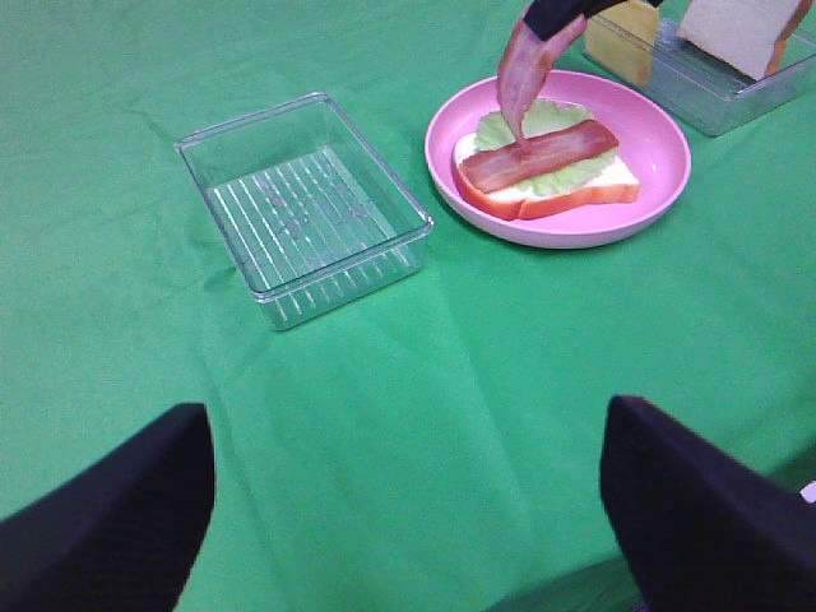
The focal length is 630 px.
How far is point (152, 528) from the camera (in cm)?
9.4
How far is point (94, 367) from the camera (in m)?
0.42
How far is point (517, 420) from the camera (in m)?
0.39
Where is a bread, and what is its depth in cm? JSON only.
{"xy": [746, 32], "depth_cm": 59.4}
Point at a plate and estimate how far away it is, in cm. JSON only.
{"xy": [655, 152], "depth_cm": 52.9}
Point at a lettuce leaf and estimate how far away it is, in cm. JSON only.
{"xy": [545, 117], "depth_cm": 54.1}
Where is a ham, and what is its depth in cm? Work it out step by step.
Pixel: (491, 171)
Endpoints: (467, 178), (608, 131)
Apparent span = sqrt((608 - 467)**2 + (178 - 131)**2) = 149 px
Real span ~ 12.6 cm
Depth = focal length * real span / apparent span = 630 * 12.6 / 149 = 53.3 cm
